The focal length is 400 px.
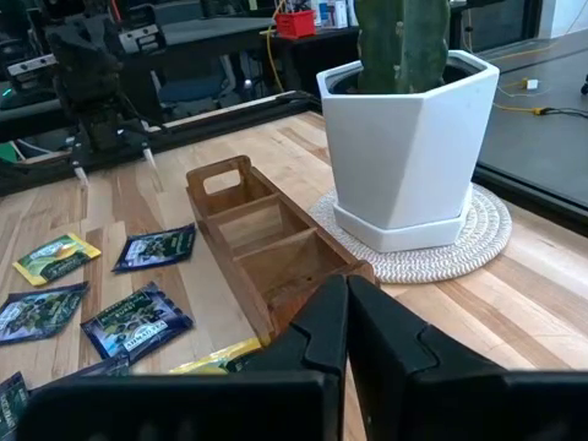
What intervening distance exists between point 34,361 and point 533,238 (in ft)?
1.362

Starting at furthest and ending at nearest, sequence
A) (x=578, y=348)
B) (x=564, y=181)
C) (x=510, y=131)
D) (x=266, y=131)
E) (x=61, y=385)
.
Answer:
(x=510, y=131), (x=564, y=181), (x=266, y=131), (x=578, y=348), (x=61, y=385)

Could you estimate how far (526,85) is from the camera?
356.2cm

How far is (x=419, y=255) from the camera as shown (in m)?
0.328

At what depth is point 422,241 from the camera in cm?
33.1

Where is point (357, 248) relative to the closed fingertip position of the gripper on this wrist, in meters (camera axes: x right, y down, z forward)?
(0.041, 0.006, 0.246)

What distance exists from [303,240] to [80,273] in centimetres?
24.3

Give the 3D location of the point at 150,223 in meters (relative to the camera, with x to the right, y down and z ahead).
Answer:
(-0.168, 0.004, 0.473)

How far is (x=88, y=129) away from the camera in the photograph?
2.091 feet

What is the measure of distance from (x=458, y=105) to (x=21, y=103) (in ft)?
3.149

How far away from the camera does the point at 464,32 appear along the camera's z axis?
328.6 cm

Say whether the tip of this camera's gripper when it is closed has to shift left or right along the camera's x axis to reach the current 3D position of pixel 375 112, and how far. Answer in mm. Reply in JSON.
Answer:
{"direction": "right", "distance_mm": 40}

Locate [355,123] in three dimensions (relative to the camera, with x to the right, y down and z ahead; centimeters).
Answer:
(4.5, -7.0, 28.2)

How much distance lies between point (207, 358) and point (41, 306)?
18.8 centimetres

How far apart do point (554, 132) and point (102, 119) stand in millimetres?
2935

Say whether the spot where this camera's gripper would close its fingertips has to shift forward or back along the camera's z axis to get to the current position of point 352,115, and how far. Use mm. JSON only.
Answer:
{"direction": "forward", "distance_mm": 172}

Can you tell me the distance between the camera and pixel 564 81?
11.559ft

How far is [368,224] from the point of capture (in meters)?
0.337

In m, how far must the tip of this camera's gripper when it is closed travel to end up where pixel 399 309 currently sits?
0.029

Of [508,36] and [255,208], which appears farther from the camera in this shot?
[508,36]

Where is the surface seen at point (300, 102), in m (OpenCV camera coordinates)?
(0.014, -0.230, 0.772)

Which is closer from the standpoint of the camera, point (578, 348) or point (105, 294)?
point (578, 348)

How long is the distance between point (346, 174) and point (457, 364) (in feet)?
0.899

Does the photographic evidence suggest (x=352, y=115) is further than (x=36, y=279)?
No

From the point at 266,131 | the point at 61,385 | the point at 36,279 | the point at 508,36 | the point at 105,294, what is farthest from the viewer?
the point at 508,36

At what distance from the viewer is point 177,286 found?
0.360 metres

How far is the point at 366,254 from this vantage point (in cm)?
34.3
